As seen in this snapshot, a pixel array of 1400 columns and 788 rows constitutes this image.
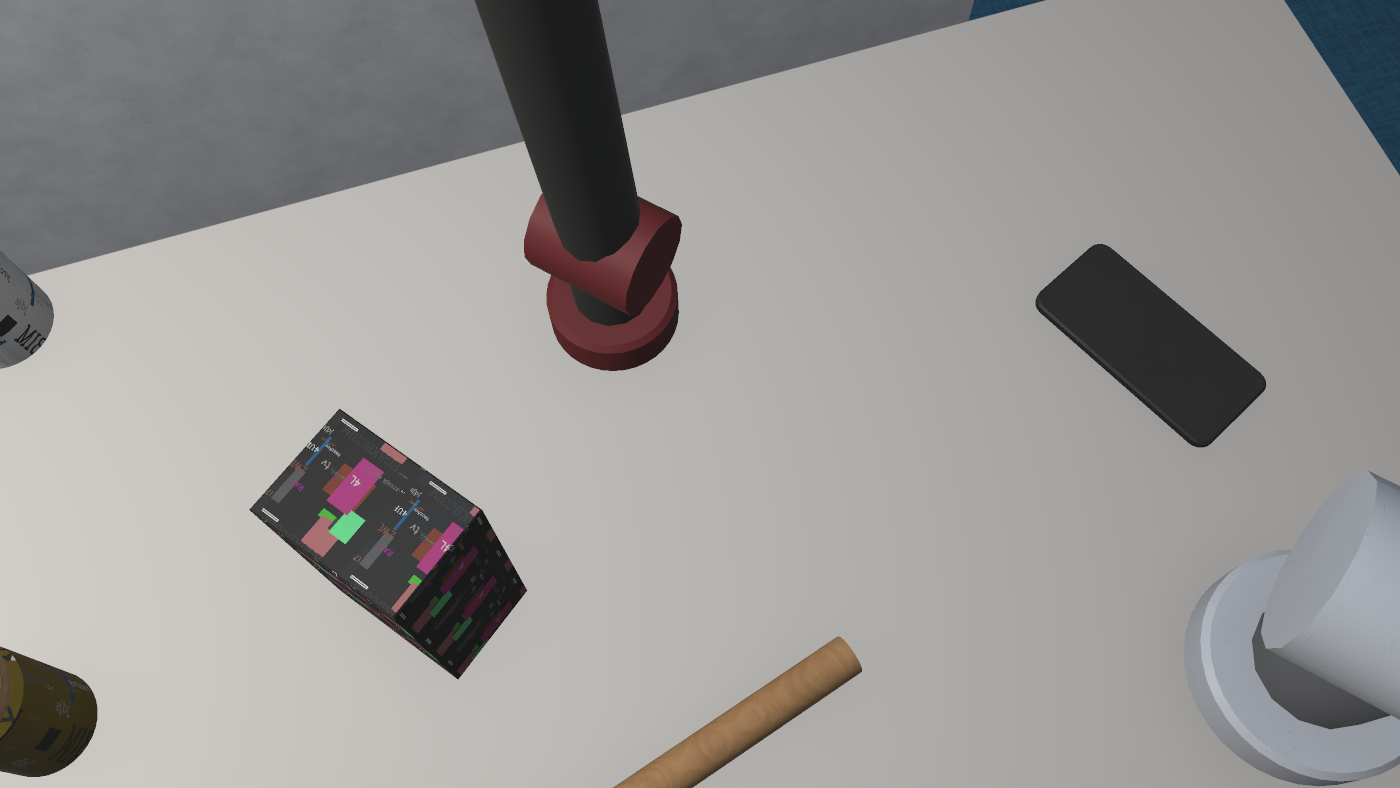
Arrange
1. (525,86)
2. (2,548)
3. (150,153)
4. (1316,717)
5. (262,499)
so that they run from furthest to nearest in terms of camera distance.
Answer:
(150,153)
(2,548)
(1316,717)
(262,499)
(525,86)

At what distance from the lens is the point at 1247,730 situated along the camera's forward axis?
67.8 cm

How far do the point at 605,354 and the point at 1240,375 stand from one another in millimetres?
417

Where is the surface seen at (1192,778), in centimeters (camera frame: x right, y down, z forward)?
(28.6, 22.3, 70.1)

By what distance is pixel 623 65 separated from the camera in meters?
1.389

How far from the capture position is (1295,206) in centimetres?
85.4

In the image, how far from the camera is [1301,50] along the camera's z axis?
35.76 inches

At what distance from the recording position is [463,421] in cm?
79.3

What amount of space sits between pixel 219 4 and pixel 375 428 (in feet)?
1.851

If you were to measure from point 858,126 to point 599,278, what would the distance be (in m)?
0.281

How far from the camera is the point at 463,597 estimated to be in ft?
2.130

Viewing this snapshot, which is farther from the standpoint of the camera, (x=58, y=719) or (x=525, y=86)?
(x=58, y=719)

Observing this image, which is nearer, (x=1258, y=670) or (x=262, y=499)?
(x=262, y=499)

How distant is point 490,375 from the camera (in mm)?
806

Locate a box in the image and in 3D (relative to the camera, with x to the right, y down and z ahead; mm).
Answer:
(395, 541), at (-149, 72, 592)

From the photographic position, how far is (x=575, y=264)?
708 mm

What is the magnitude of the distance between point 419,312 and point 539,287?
83 mm

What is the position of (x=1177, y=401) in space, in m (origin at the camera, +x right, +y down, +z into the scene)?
(0.311, 0.005, 0.786)
